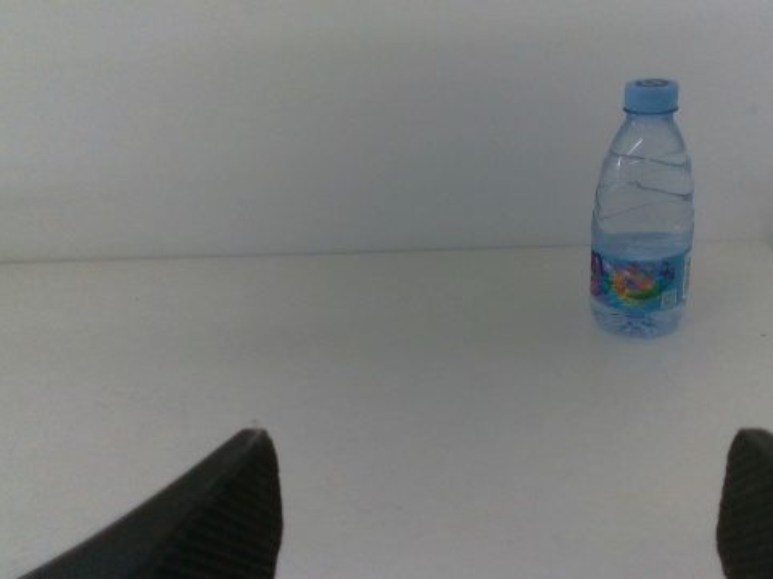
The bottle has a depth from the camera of 45.7 centimetres.
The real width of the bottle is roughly 6.0 centimetres.
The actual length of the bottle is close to 16.6 centimetres.
